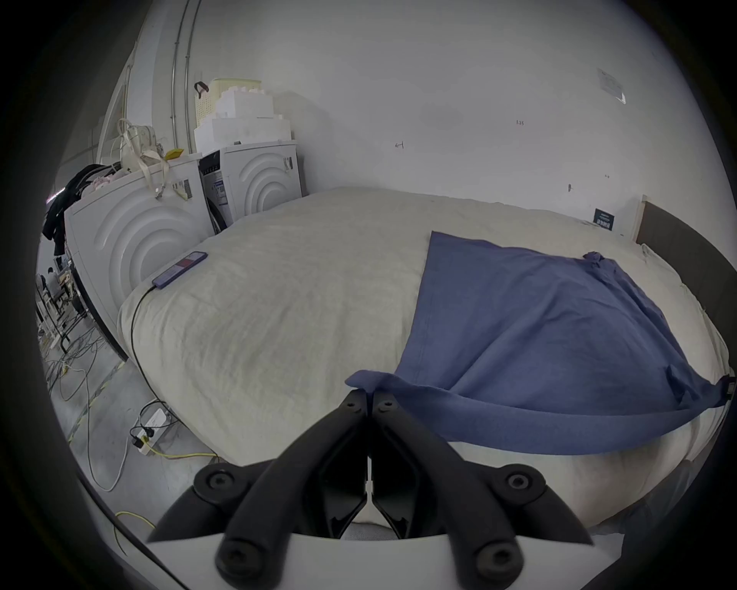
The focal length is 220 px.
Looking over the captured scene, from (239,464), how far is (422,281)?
0.337 metres

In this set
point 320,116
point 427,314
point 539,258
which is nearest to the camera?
point 427,314

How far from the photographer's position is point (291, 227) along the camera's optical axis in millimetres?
571

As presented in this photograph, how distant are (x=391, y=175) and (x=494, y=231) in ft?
2.653

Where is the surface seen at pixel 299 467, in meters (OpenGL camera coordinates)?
(-0.021, -0.051, -0.049)

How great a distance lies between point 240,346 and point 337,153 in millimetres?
1291

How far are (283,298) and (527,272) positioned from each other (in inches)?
17.05

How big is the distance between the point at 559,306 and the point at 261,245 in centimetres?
63.5

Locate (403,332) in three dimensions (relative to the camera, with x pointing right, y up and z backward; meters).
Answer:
(0.041, -0.043, -0.255)

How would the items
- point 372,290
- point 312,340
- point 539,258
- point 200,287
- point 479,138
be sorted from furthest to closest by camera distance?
point 479,138 → point 539,258 → point 200,287 → point 372,290 → point 312,340

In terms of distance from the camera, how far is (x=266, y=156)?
867 mm

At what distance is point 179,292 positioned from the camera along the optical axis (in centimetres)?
34.4

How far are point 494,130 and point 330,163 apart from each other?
38.29 inches

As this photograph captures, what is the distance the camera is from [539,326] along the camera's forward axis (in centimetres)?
23.5

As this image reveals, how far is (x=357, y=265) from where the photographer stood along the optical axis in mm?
384

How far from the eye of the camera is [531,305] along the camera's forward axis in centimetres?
26.8

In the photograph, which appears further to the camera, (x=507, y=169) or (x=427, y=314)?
(x=507, y=169)

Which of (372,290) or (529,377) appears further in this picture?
(372,290)

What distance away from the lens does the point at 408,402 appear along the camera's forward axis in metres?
0.128

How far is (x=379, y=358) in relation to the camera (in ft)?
0.740

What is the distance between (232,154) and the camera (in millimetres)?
677

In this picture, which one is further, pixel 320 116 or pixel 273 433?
pixel 320 116

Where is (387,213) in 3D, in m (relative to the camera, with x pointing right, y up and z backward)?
(0.056, 0.258, -0.649)
